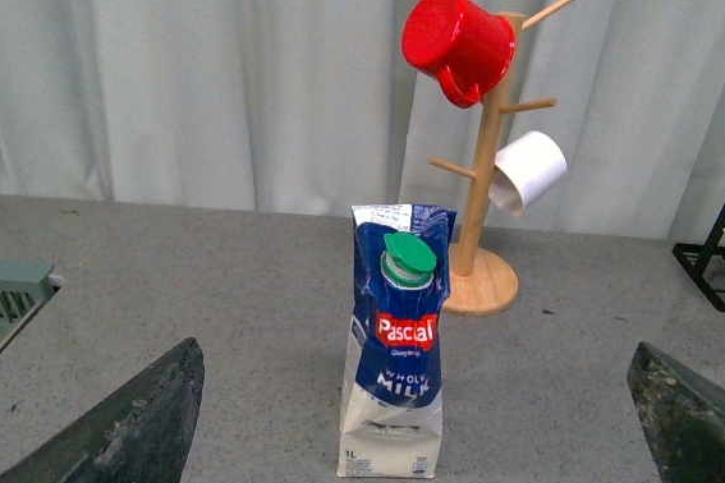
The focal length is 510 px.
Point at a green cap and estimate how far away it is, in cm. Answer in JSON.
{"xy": [409, 260], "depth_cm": 28.9}
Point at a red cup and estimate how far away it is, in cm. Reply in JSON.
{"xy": [458, 42], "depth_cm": 39.1}
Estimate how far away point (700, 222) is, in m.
0.727
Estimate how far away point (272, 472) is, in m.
0.385
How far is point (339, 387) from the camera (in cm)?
46.0
